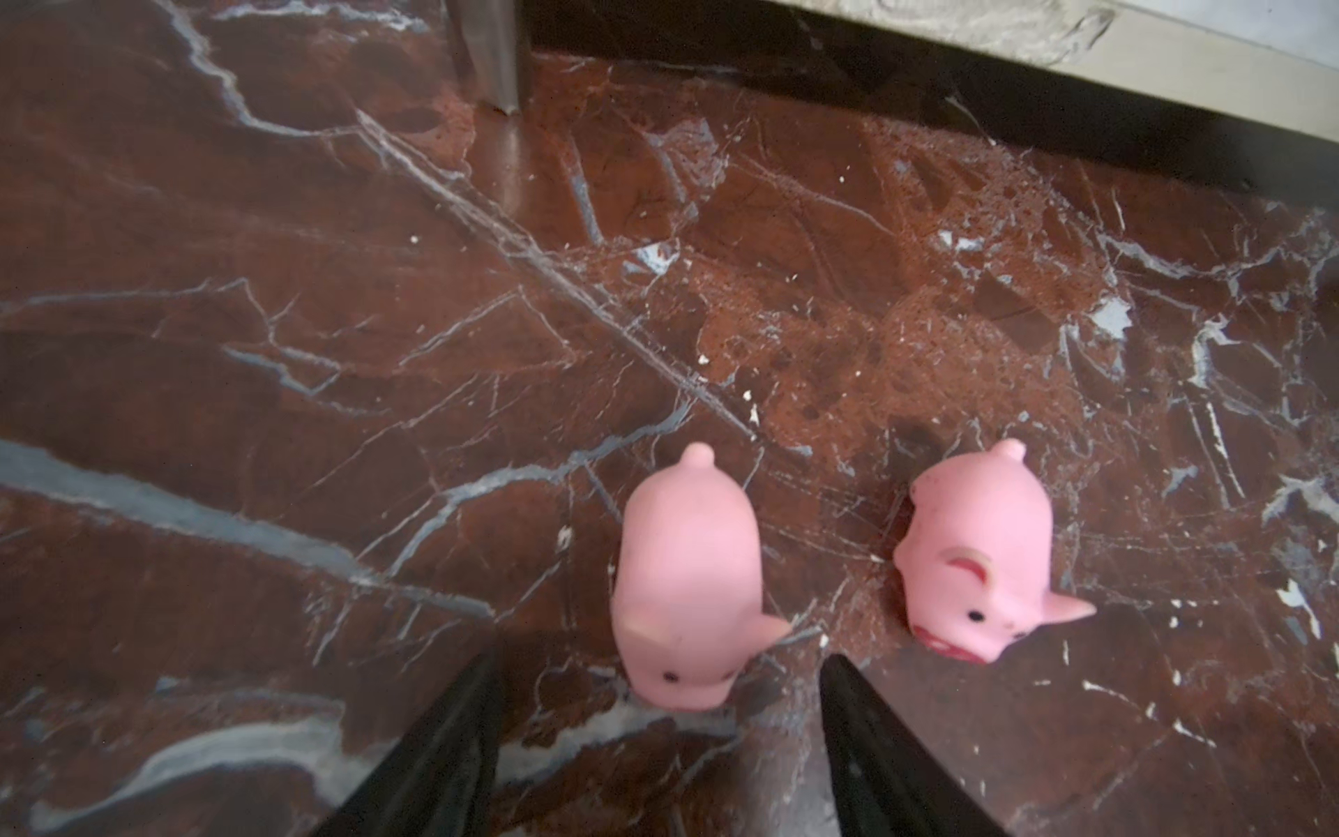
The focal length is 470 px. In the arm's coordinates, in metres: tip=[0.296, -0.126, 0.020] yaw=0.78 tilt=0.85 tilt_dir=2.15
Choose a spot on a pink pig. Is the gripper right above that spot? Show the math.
Pink pig: at (973, 550)
Going straight down, the gripper lands at: (663, 687)
Offset right in the picture ≈ 0.067 m
Offset up in the picture ≈ 0.024 m
Picture right, in the arm's axes = (cos(yaw), sin(yaw)) = (cos(0.78), sin(0.78)) = (0.711, 0.703)
Picture up, in the arm's axes = (-sin(yaw), cos(yaw)) = (-0.703, 0.711)
Move = offset right × picture right + offset up × picture up = 0.067 × (0.711, 0.703) + 0.024 × (-0.703, 0.711) = (0.031, 0.064) m
New position = tip + move = (0.296, -0.126) + (0.031, 0.064) = (0.327, -0.062) m
Distance to move = √(0.031² + 0.064²) = 0.071 m
Lined up (within 0.02 m)? 0.071 ≥ 0.02, so no
